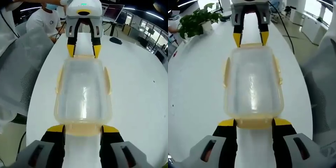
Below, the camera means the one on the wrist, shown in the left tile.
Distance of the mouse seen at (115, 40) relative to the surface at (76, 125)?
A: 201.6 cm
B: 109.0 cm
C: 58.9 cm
C
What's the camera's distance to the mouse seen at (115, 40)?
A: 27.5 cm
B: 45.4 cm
B
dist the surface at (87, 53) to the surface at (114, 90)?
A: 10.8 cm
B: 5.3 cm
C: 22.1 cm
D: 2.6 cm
C
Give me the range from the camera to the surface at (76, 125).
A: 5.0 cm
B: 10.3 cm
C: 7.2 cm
B
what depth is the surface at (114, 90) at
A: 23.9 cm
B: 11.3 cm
A
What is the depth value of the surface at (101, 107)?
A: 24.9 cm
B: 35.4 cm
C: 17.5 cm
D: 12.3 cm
C
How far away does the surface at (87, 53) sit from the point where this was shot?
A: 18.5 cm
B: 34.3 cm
B
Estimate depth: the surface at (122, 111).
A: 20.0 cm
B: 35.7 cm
A
